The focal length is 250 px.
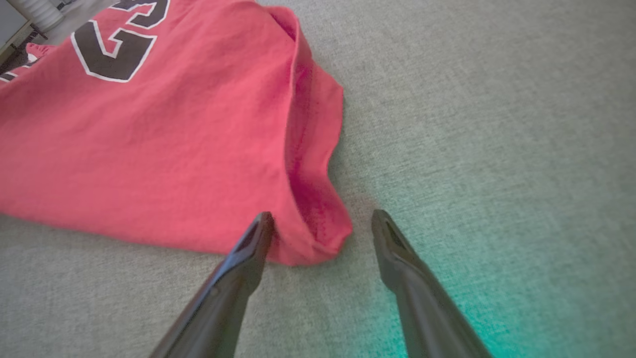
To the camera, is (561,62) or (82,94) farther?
(82,94)

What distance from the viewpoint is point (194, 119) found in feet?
0.450

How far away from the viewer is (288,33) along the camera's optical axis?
0.148 metres

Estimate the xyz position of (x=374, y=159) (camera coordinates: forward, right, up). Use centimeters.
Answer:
(10.9, 2.5, 1.8)

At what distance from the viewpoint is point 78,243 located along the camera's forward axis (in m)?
0.127

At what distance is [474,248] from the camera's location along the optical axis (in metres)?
0.086

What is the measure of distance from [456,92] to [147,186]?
162 mm

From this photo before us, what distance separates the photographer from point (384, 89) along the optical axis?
12.4cm

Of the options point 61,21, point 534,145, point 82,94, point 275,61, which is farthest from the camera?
point 61,21

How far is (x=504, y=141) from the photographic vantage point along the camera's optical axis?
99mm

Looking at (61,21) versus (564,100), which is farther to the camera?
(61,21)

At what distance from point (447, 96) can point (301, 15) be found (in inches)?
4.66

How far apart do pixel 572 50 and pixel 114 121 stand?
240mm

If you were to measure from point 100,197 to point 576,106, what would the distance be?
228 mm

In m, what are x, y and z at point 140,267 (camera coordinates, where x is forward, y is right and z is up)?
(0.114, -0.084, -0.032)

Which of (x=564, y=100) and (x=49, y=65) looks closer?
(x=564, y=100)

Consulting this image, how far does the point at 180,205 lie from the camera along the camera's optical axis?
0.394 feet

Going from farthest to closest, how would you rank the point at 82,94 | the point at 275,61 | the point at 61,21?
the point at 61,21 → the point at 82,94 → the point at 275,61

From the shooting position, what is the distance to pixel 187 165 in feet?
0.425

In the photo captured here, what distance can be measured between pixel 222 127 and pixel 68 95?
12.3cm

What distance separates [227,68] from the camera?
14.1 cm

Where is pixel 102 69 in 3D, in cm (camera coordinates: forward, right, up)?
(16.2, -14.8, 8.9)
